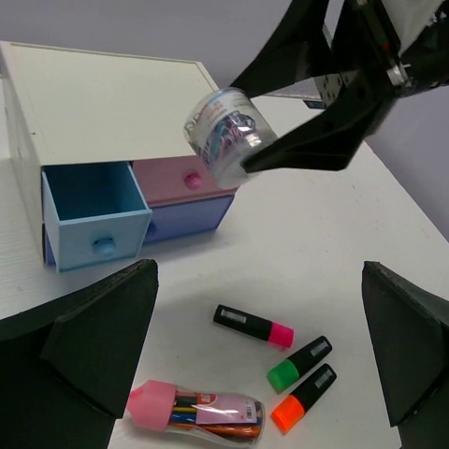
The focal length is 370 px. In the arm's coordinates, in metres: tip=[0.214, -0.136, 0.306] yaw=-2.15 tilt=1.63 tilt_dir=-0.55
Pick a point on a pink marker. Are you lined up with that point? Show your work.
Pink marker: pixel (260, 327)
Where the gripper would land if it went straight down: (129, 437)
Gap right in the picture ≈ 0.123 m
Gap up in the picture ≈ 0.133 m
Picture right, in the arm's axes = (cos(yaw), sin(yaw)) = (cos(-2.15), sin(-2.15)) = (-0.547, -0.837)
Picture up, in the arm's axes = (-sin(yaw), cos(yaw)) = (0.837, -0.547)
Move = gap right × picture right + gap up × picture up = 0.123 × (-0.547, -0.837) + 0.133 × (0.837, -0.547) = (0.044, -0.176) m
New position = tip + move = (0.214, -0.136) + (0.044, -0.176) = (0.258, -0.312) m
Length of the move = √(0.044² + (-0.176)²) = 0.181 m
Lined up (within 0.02 m)? 0.181 ≥ 0.02, so no
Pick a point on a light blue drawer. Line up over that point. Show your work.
Light blue drawer: pixel (108, 226)
Where the gripper would land if it went straight down: (129, 437)
Gap right in the picture ≈ -0.075 m
Gap up in the picture ≈ 0.122 m
Picture right, in the arm's axes = (cos(yaw), sin(yaw)) = (cos(-2.15), sin(-2.15)) = (-0.547, -0.837)
Picture up, in the arm's axes = (-sin(yaw), cos(yaw)) = (0.837, -0.547)
Move = gap right × picture right + gap up × picture up = -0.075 × (-0.547, -0.837) + 0.122 × (0.837, -0.547) = (0.143, -0.004) m
New position = tip + move = (0.214, -0.136) + (0.143, -0.004) = (0.357, -0.140) m
Length of the move = √(0.143² + (-0.004)²) = 0.143 m
Lined up to begin with (within 0.02 m)? 0.143 ≥ 0.02, so no
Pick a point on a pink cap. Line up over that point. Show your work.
Pink cap: pixel (150, 406)
Where the gripper would land if it went straight down: (129, 437)
Gap right in the picture ≈ 0.007 m
Gap up in the picture ≈ 0.018 m
Picture right, in the arm's axes = (cos(yaw), sin(yaw)) = (cos(-2.15), sin(-2.15)) = (-0.547, -0.837)
Picture up, in the arm's axes = (-sin(yaw), cos(yaw)) = (0.837, -0.547)
Move = gap right × picture right + gap up × picture up = 0.007 × (-0.547, -0.837) + 0.018 × (0.837, -0.547) = (0.011, -0.016) m
New position = tip + move = (0.214, -0.136) + (0.011, -0.016) = (0.225, -0.152) m
Length of the move = √(0.011² + (-0.016)²) = 0.019 m
Lined up to begin with (within 0.02 m)? 0.019 < 0.02, so yes
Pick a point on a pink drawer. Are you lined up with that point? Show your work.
Pink drawer: pixel (172, 180)
Where the gripper would land if it went straight down: (129, 437)
Gap right in the picture ≈ -0.034 m (measured parallel to the ground, though from here the point appears right of the landing spot)
Gap up in the picture ≈ 0.219 m
Picture right, in the arm's axes = (cos(yaw), sin(yaw)) = (cos(-2.15), sin(-2.15)) = (-0.547, -0.837)
Picture up, in the arm's axes = (-sin(yaw), cos(yaw)) = (0.837, -0.547)
Move = gap right × picture right + gap up × picture up = -0.034 × (-0.547, -0.837) + 0.219 × (0.837, -0.547) = (0.202, -0.091) m
New position = tip + move = (0.214, -0.136) + (0.202, -0.091) = (0.416, -0.227) m
Length of the move = √(0.202² + (-0.091)²) = 0.222 m
Lined up (within 0.02 m)? 0.222 ≥ 0.02, so no
